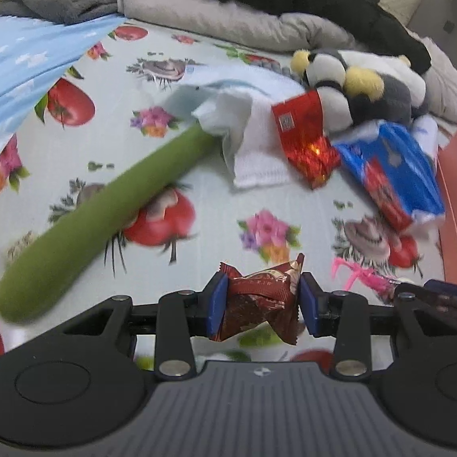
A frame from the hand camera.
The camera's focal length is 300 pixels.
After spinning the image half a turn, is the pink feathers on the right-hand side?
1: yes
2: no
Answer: 2
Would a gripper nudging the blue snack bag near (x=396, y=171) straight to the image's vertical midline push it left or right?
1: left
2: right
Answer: 1
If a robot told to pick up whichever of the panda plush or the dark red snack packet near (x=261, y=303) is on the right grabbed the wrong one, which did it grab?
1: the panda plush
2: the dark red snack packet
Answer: 2
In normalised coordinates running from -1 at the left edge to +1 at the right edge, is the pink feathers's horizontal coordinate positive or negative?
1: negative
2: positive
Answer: 2
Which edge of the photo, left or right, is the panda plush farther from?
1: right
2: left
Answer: 2
